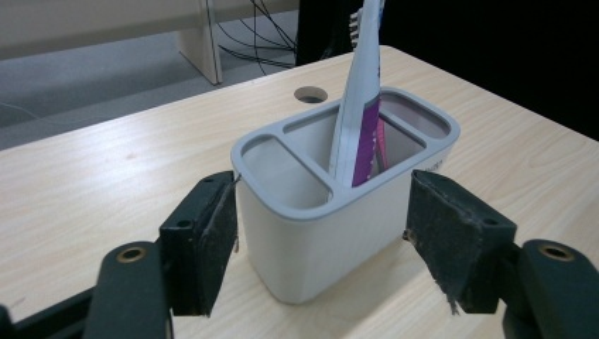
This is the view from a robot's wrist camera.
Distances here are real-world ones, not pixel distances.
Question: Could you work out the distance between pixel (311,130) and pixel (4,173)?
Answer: 12.6 in

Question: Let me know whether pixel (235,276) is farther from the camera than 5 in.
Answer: yep

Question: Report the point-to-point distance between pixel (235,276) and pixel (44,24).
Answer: Estimated: 57.5 in.

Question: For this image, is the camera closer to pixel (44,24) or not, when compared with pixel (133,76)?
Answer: yep

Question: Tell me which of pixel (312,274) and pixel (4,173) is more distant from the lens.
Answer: Pixel (4,173).

